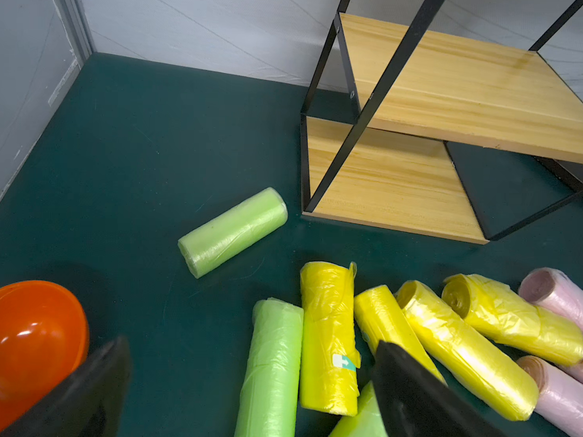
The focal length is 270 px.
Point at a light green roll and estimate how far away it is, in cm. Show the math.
Position in the image: (231, 232)
Endpoints: (185, 260), (283, 201)
Span in the image = √((283 - 185)² + (260 - 201)²) = 114 px
True span ≈ 13.7 cm
Depth = focal length · true span / span in the image = 270 · 13.7 / 114 = 32.4 cm
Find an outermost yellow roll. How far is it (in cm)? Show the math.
Position in the image: (486, 371)
Endpoints: (449, 370), (480, 334)
Span in the image = √((480 - 449)² + (370 - 334)²) = 48 px
True span ≈ 4.9 cm
Depth = focal length · true span / span in the image = 270 · 4.9 / 48 = 27.6 cm
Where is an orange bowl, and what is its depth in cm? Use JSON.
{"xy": [13, 345], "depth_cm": 24.3}
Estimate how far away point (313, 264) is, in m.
0.304
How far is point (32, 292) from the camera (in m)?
0.242
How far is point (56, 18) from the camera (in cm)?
45.7
